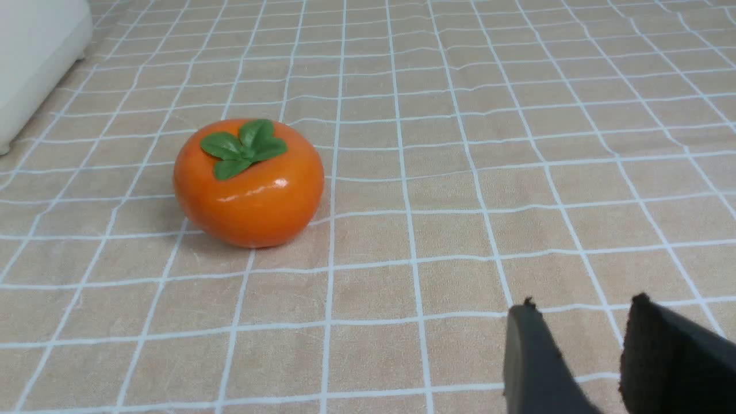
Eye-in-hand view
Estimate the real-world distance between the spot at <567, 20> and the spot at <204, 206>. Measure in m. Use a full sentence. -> The straight-line distance between the spot at <567, 20> and the spot at <204, 206> is 0.431 m.
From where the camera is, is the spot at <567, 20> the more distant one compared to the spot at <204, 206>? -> yes
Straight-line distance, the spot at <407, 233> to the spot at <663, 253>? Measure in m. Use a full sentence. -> Measured point to point, the spot at <407, 233> and the spot at <663, 253> are 0.149 m apart.
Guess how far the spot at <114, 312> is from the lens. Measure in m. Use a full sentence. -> In camera coordinates, the spot at <114, 312> has a depth of 0.298 m.
